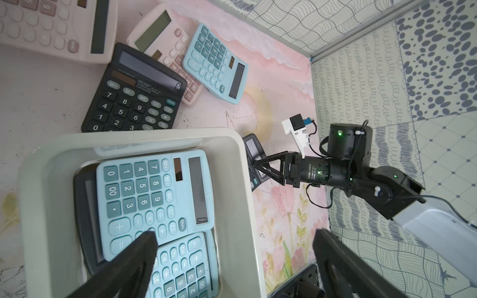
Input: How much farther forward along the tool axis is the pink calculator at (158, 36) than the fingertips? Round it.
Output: 29 cm.
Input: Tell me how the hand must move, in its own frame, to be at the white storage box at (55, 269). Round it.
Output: Left 14 cm, down 6 cm and forward 1 cm.
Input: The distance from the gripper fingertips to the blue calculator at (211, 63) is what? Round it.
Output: 35 cm.
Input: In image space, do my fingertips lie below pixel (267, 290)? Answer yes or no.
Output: No.
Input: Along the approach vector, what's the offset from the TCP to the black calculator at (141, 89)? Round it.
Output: 23 cm.
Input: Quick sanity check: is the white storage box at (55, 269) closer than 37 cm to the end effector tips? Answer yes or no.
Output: Yes.
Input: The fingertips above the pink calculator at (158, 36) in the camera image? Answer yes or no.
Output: No.
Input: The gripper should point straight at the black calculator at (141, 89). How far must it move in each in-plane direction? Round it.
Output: Left 16 cm and up 4 cm.
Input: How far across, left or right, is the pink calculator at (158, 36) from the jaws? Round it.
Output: Left 14 cm.
